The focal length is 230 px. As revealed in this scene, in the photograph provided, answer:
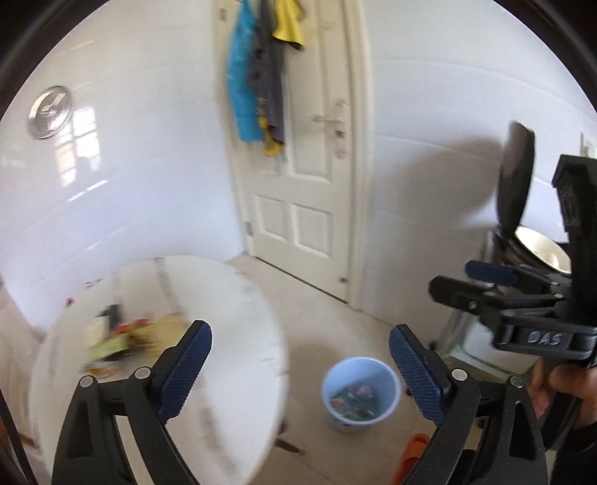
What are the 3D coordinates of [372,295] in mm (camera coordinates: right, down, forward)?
(351, 195, 1078)

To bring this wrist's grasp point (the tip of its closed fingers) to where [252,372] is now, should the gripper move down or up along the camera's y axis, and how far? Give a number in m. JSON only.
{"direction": "down", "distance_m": 0.089}

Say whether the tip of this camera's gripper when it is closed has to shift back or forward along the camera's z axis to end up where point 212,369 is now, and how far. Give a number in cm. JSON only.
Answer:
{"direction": "forward", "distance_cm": 9.4}

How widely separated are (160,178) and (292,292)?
1008mm

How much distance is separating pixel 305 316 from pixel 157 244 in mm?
946

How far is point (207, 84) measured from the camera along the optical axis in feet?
3.54

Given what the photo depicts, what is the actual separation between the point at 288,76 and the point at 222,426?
1139 mm

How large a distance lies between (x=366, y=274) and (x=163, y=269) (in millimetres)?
861

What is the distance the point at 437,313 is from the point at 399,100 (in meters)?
0.83

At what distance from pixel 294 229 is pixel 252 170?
0.43 meters

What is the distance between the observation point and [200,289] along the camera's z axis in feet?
1.16

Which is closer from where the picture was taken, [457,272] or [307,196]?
[457,272]

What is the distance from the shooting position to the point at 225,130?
1.29 meters

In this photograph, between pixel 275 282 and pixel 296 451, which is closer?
pixel 296 451

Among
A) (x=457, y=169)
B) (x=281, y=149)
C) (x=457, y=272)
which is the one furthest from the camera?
(x=281, y=149)

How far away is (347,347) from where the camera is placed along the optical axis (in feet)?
3.26

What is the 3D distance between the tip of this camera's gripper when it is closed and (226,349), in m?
0.16

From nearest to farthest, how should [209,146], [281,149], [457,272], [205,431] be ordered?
[205,431]
[457,272]
[281,149]
[209,146]

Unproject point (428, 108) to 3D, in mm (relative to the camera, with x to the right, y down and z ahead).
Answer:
(398, -450, 537)

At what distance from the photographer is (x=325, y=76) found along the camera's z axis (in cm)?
71.0

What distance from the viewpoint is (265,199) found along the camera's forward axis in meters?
1.32

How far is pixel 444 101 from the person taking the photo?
0.49 metres

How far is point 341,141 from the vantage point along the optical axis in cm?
82.3

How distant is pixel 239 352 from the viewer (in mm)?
246

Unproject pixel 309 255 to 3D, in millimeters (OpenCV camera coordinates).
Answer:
(57, 6, 1282)

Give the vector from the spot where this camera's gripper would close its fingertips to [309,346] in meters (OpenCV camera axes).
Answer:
(0.048, 0.385, 0.890)
